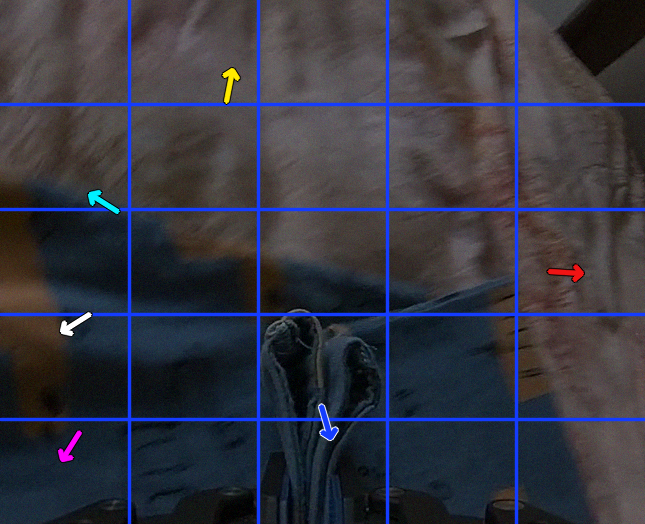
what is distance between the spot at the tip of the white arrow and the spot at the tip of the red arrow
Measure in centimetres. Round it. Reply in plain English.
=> Best guess: 37 cm.
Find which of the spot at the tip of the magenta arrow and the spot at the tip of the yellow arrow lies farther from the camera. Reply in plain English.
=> Probably the spot at the tip of the yellow arrow.
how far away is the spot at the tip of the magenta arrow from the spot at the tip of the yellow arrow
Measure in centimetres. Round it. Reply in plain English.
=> I get 21 cm.
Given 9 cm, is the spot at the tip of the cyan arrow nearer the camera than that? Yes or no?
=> no
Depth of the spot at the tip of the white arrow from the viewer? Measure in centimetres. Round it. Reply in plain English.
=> It's 16 cm away.
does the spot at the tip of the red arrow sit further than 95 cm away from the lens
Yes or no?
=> no
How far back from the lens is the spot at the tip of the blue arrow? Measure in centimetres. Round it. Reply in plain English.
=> That's 12 cm.
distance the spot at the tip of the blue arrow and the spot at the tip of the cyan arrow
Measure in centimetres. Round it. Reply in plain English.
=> Looks like 13 cm.
